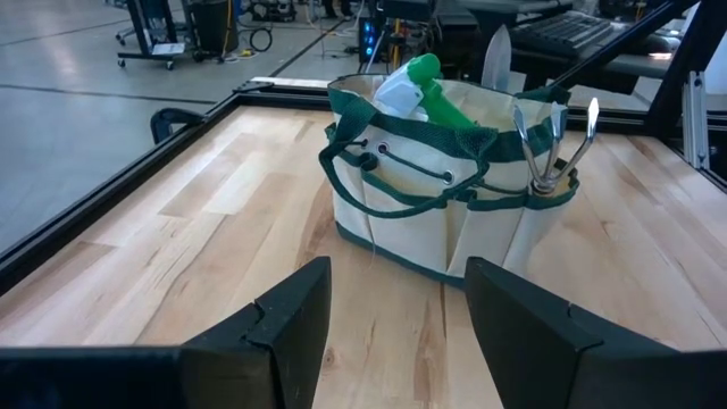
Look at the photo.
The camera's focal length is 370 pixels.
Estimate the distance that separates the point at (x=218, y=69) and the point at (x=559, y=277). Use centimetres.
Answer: About 407.8cm apart.
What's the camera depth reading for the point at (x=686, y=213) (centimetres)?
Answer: About 43.0cm from the camera.
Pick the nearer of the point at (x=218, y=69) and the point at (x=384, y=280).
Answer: Pretty sure it's the point at (x=384, y=280).
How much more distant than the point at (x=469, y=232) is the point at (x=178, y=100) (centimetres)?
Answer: Estimated 278.7cm.
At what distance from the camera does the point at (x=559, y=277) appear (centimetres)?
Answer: The camera is 34.0cm from the point at (x=559, y=277).
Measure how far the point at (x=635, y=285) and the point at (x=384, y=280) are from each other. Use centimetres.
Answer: It's about 23.1cm.
